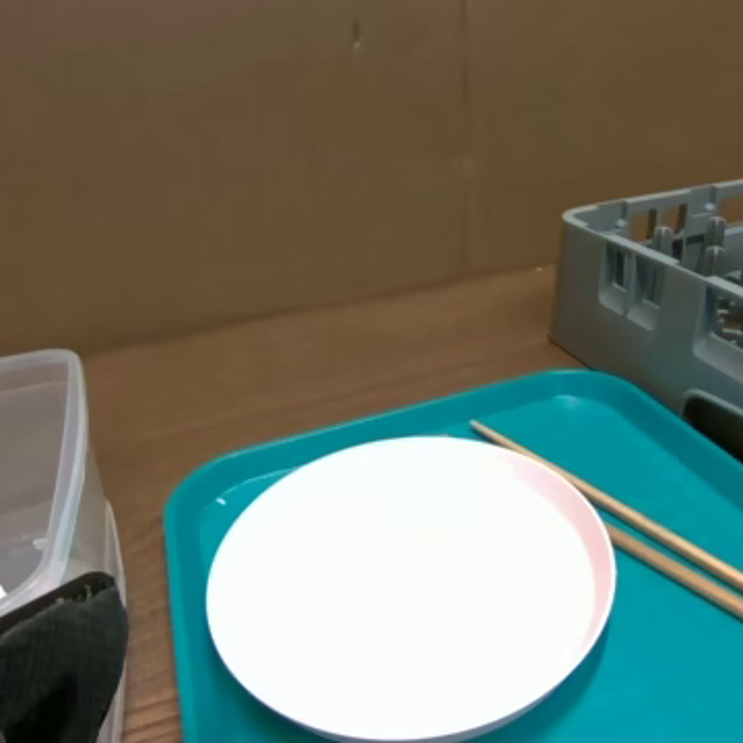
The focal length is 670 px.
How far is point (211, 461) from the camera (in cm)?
42.4
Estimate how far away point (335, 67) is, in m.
0.545
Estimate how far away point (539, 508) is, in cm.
35.1
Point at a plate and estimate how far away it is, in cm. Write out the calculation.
Position in the image: (409, 595)
Edge pixels: (207, 589), (614, 589)
Size in the image = 614 - 207 = 407 px
True size ≈ 18.0 cm
Distance from the camera = focal length × true size / size in the image = 670 × 18.0 / 407 = 29.6 cm
